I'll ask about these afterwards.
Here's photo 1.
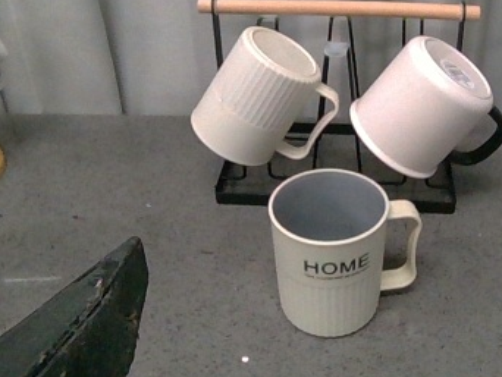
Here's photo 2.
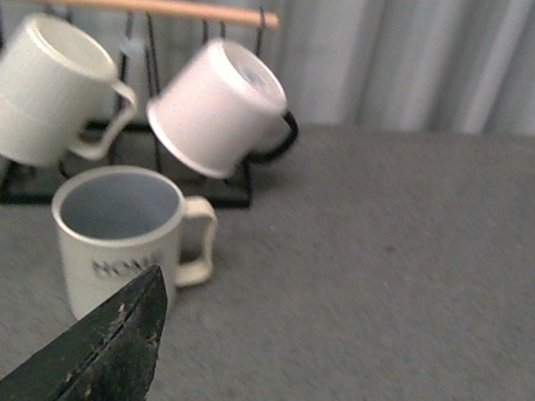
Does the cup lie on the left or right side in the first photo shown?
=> right
